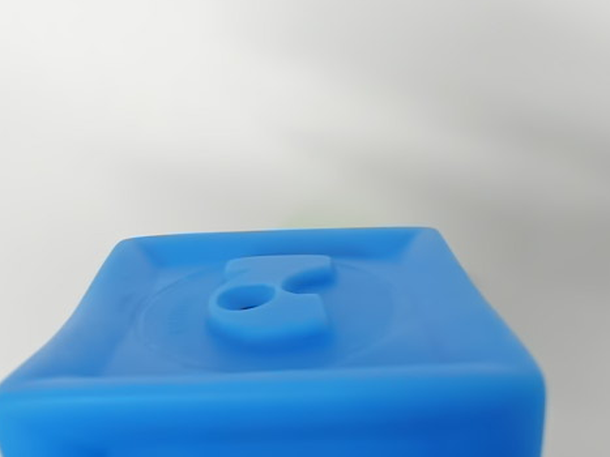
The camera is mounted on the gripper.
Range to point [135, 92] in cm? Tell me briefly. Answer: From the viewpoint of this photo, point [135, 92] is 26.0 centimeters away.
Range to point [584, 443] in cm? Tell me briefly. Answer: From the viewpoint of this photo, point [584, 443] is 30.4 centimeters away.
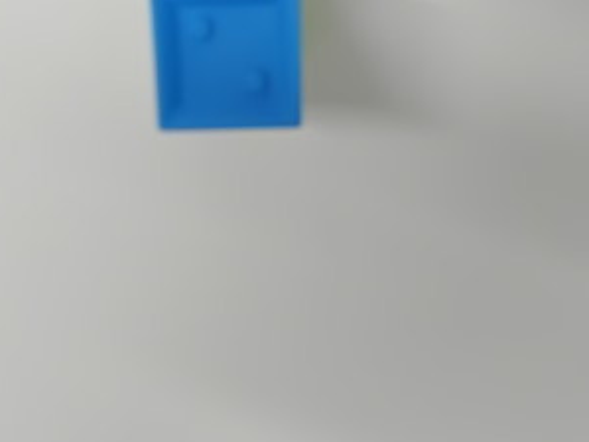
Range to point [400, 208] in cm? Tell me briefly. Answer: From the viewpoint of this photo, point [400, 208] is 48.4 centimeters away.
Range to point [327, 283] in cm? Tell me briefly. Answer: From the viewpoint of this photo, point [327, 283] is 49.5 centimeters away.
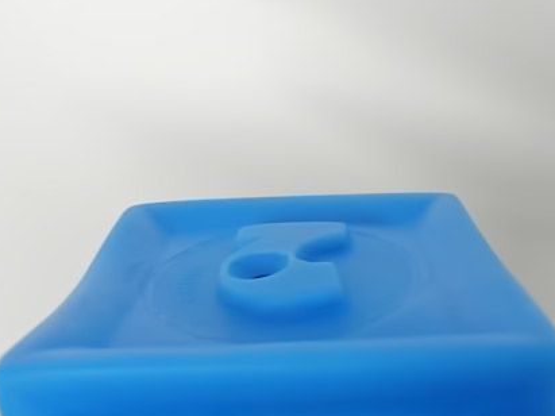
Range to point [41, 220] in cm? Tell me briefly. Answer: From the viewpoint of this photo, point [41, 220] is 26.7 centimeters away.
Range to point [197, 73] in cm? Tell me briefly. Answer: From the viewpoint of this photo, point [197, 73] is 24.9 centimeters away.
